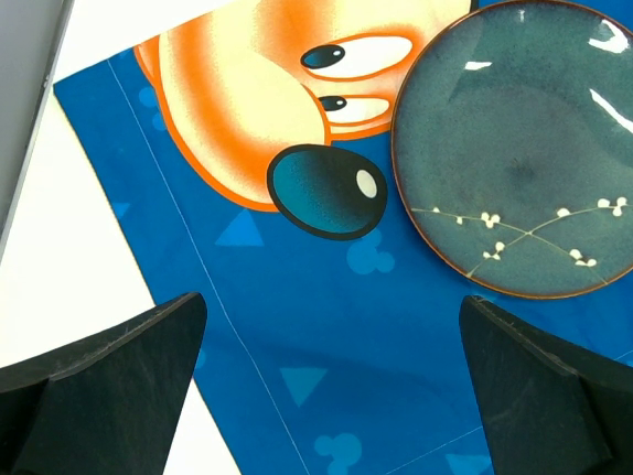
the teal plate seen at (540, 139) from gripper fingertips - 9.8 in
